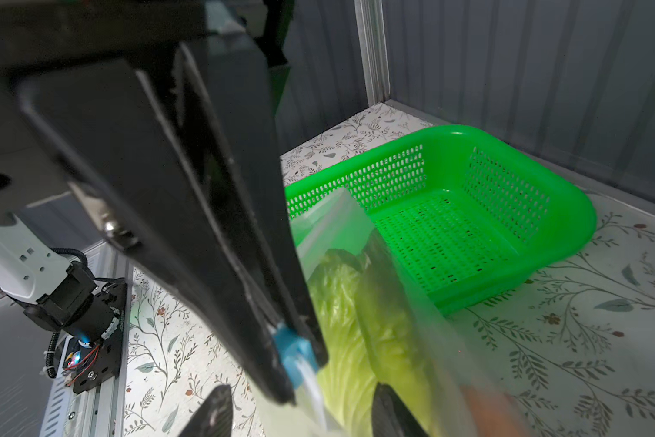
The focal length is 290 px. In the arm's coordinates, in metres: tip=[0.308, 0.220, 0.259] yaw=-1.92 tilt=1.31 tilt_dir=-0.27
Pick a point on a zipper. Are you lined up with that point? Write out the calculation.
Zipper: at (316, 404)
Going straight down, the gripper lands at: (300, 401)
Error right in the picture: about 0.011 m
Error up in the picture: about -0.010 m
Picture right, in the arm's axes = (cos(yaw), sin(yaw)) = (cos(-1.92), sin(-1.92)) = (-0.342, -0.940)
Picture up, in the arm's axes = (-sin(yaw), cos(yaw)) = (0.940, -0.342)
Move = error right * picture right + error up * picture up = 0.011 * (-0.342, -0.940) + (-0.010) * (0.940, -0.342) = (-0.013, -0.007) m
Goal = tip + move = (0.308, 0.220) + (-0.013, -0.007) = (0.295, 0.213) m
Distance to move = sqrt((-0.013)^2 + (-0.007)^2) = 0.015 m
Lined up (within 0.02 m)? 0.015 < 0.02, so yes
